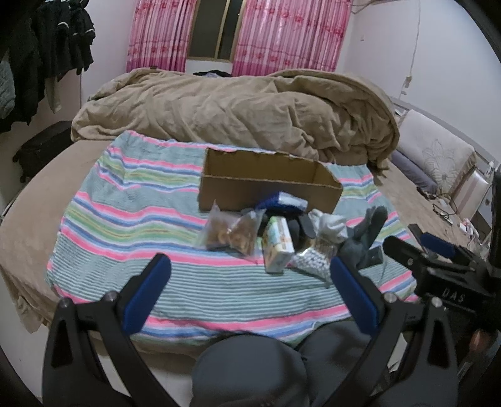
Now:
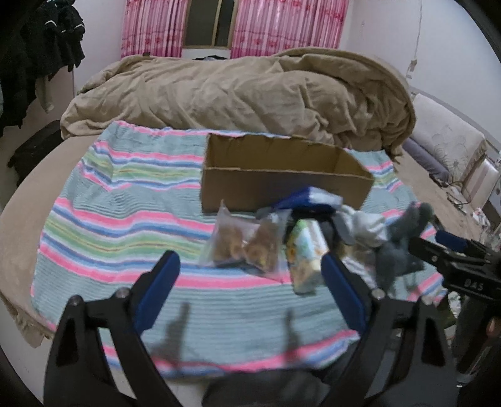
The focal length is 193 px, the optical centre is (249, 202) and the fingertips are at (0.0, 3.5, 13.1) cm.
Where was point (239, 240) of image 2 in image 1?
[225, 229]
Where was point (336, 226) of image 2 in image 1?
[302, 223]
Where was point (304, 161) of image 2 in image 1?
[288, 173]
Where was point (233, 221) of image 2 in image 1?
[222, 216]
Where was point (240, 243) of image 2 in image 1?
[226, 231]
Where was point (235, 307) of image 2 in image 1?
[220, 279]
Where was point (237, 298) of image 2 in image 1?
[222, 272]
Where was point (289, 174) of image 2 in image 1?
[268, 183]
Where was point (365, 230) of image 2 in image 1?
[327, 227]
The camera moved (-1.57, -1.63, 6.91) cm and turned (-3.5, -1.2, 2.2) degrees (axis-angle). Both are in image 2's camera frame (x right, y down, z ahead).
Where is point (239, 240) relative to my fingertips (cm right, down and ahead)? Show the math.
Match in image 1: (225, 229)
Lens distortion: small
Without the rotation = (225, 229) rotated by (3.5, 1.2, -2.2) degrees = (230, 218)
Disparity in y = 218 − 240 = -22 px
Pixels from centre = 218 − 202 = 16 px
Depth = (focal length × move down − pixels from centre × move ahead) ÷ disparity = (193 × (-1.63) − 16 × 6.91) ÷ (-22) = (-314.59 − 110.56) ÷ (-22) = -425.15 ÷ (-22) = 19.3 cm
Right of the camera = (x − centre x) × depth ÷ focal length = (239 − 249) × 19.3 ÷ 193 = -1.0 cm
Down from the camera = (y − centre y) × depth ÷ focal length = (240 − 202) × 19.3 ÷ 193 = 3.8 cm
Offset = (right, down, depth) − fingertips = (-1.0, 3.8, 19.3) − (0.0, 3.5, 13.1) = (-1.0, 0.3, 6.2) cm
Between the fingers? no
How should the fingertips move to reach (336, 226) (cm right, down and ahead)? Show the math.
Match in image 1: (302, 223)
Lens distortion: too large to triangulate
Depth ≈ 20.1 cm
Right of the camera ≈ 9.9 cm
Down from the camera ≈ 2.7 cm
Offset = (right, down, depth) − fingertips = (9.9, 2.7, 20.1) − (0.0, 3.5, 13.1) = (9.9, -0.8, 7.0) cm
Between the fingers? no
